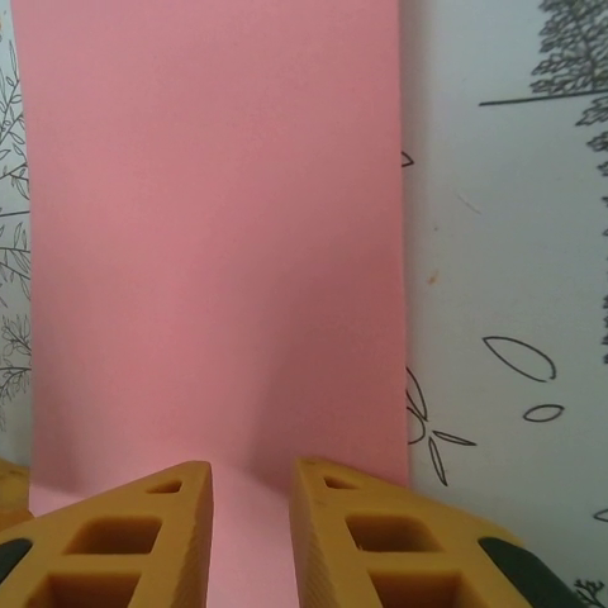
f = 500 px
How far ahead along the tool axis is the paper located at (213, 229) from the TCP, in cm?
2.3 centimeters
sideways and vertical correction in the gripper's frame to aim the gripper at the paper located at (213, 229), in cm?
left 0.8 centimeters; up 4.2 centimeters
